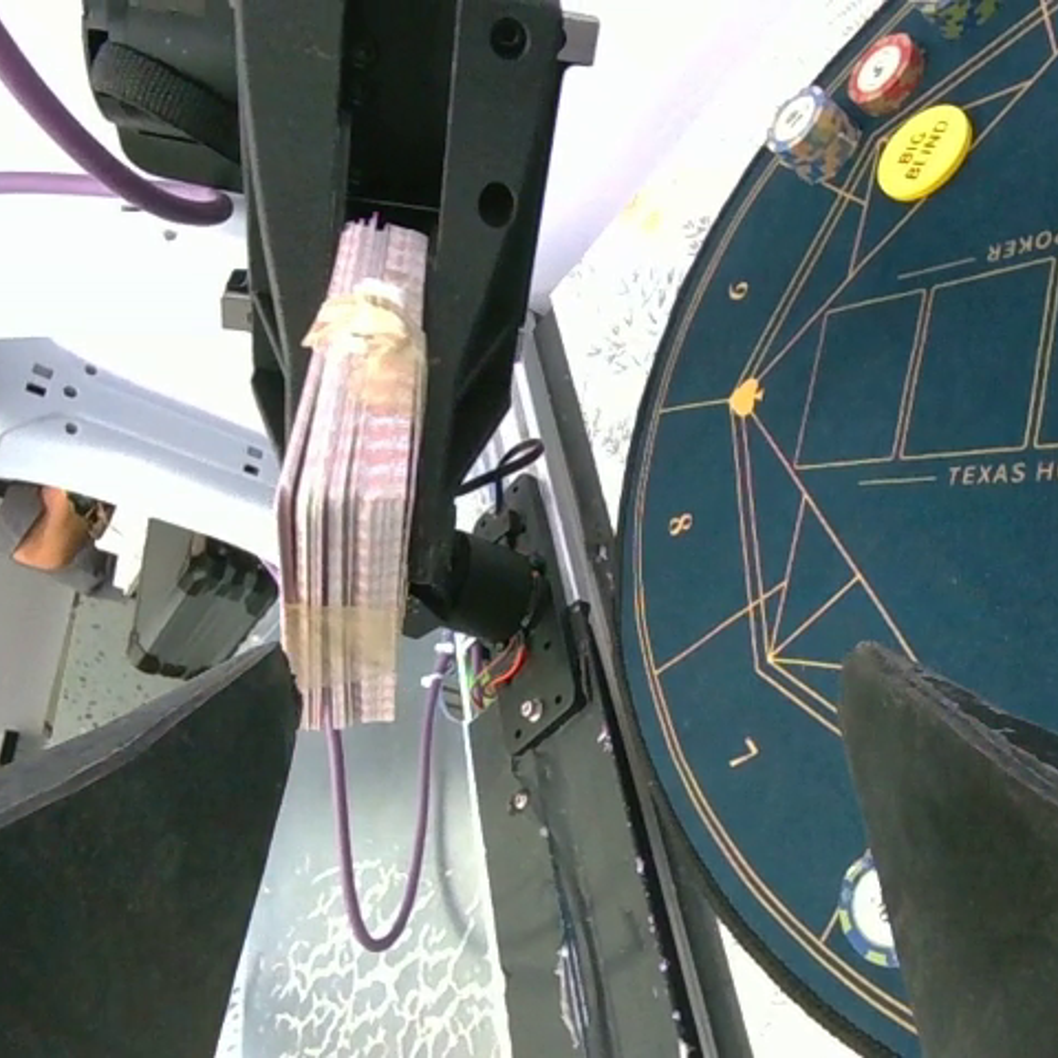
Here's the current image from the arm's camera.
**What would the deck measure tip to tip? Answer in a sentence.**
The estimated length of the deck is 106mm.

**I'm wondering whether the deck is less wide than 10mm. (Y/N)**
N

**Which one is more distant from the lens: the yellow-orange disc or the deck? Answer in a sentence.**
Of the yellow-orange disc and the deck, the one farther from the camera is the yellow-orange disc.

